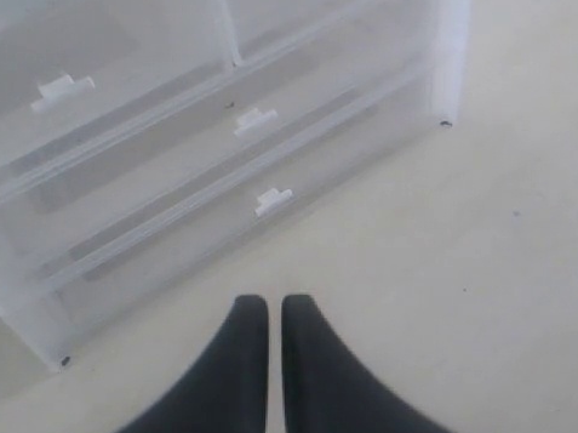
Query: how far away is the point at (347, 314) from the camera in this shot
Write numbers in words.
Result: thirty-seven centimetres
Query: Any idea how far the point at (98, 406) is from the point at (571, 294)? Write numbers in words.
Result: twenty-nine centimetres
Query: How much is the distance from the point at (521, 355) to the point at (315, 365)? Write numbers in words.
Result: twenty-eight centimetres
Query: How far into the scene is the point at (315, 365), counting from the camera? Write numbers in words.
Result: nine centimetres
Query: Guess how far the point at (98, 406) is from the lens. Write numbers in words.
Result: thirty-seven centimetres
Query: Is the point at (155, 362) nearer than 22 centimetres to the camera or not?
Result: no
Query: what is distance of the point at (539, 81) to the camera
Write numbers in words.
Result: forty-seven centimetres
